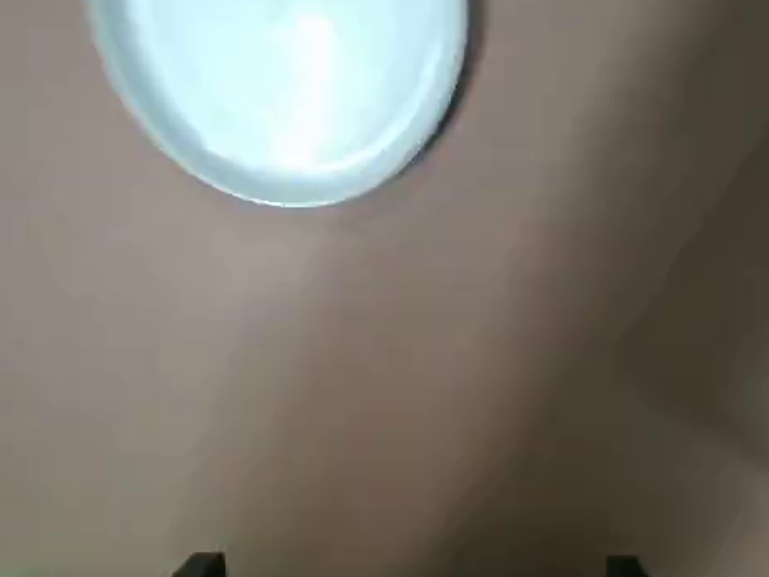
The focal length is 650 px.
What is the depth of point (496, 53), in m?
0.315
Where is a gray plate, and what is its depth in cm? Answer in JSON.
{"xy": [279, 67], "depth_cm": 32.6}
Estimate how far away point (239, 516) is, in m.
0.469
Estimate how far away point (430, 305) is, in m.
0.378
